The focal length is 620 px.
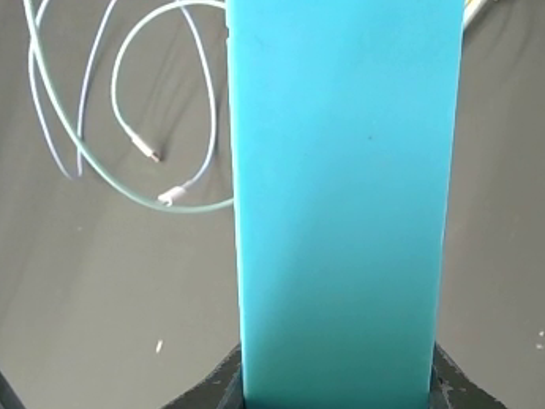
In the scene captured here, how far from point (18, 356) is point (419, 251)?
1.636ft

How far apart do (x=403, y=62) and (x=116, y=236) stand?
1.313 ft

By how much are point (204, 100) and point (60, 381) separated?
0.759 ft

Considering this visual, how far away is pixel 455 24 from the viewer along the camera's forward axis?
8.0 centimetres

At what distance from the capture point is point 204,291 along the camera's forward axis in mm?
380

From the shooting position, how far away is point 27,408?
19.34 inches

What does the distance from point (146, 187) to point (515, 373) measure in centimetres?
29.0

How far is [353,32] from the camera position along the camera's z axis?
8.2 centimetres

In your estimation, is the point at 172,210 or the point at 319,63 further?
the point at 172,210

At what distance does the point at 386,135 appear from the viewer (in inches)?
3.34

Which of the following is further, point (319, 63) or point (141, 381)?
point (141, 381)

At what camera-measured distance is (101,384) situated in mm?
431

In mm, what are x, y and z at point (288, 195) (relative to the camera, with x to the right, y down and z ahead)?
(2, -1, 89)

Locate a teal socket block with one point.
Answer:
[338,193]

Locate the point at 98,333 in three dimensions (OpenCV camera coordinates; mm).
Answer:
(-121, 92, 447)

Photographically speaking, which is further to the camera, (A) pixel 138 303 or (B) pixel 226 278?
(A) pixel 138 303

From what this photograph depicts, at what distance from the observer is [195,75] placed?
0.439 metres

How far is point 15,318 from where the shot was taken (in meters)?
0.534
